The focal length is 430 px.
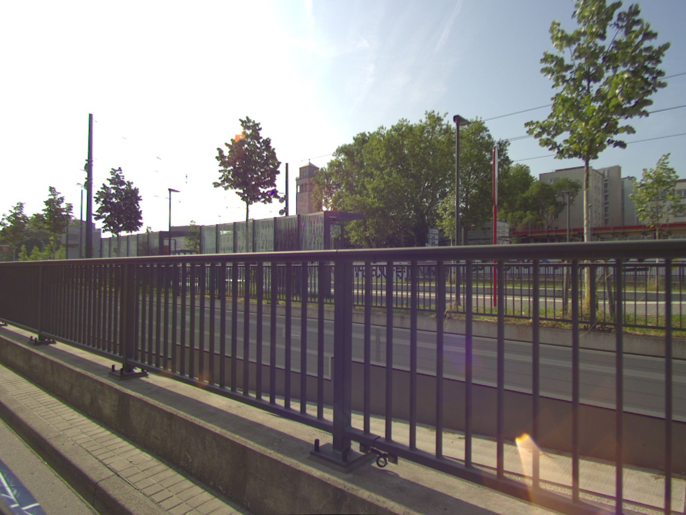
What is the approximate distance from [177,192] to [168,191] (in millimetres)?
449

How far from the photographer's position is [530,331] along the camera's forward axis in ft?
22.6

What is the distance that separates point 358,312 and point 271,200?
239 inches

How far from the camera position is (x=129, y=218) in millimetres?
20406

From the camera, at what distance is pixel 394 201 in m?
43.4

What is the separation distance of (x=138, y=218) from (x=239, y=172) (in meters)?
9.48

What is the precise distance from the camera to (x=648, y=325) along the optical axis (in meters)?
6.07

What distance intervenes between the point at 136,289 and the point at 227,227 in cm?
1354

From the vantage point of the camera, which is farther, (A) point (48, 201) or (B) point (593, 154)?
(A) point (48, 201)

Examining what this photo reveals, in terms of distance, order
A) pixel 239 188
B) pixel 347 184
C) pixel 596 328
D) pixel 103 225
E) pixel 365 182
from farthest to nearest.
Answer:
pixel 347 184
pixel 365 182
pixel 103 225
pixel 239 188
pixel 596 328

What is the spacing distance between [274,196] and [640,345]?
10.7 metres

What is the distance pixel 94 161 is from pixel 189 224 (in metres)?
21.2

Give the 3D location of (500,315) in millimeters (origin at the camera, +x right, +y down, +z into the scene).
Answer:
(2707, 967, 7435)

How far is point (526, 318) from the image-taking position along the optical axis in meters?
7.13

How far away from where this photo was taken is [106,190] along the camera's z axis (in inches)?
798

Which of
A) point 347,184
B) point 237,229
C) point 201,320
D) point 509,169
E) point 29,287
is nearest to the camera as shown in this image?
point 29,287

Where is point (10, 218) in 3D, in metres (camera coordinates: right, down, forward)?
(-26.58, -3.02, 33.64)

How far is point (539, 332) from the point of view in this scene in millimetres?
6825

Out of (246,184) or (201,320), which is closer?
(201,320)

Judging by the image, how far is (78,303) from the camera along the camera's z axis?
4.49 meters

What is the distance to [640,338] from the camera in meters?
5.96

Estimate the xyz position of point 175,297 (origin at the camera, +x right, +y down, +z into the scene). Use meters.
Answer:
(-5.58, 1.29, 14.14)

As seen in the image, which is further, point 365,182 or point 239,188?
point 365,182
